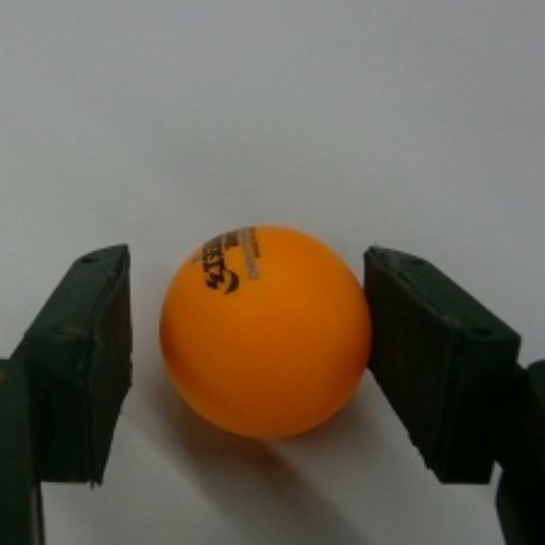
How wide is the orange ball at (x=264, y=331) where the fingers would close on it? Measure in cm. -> 3.2 cm
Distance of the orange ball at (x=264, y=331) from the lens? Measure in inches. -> 3.0 in
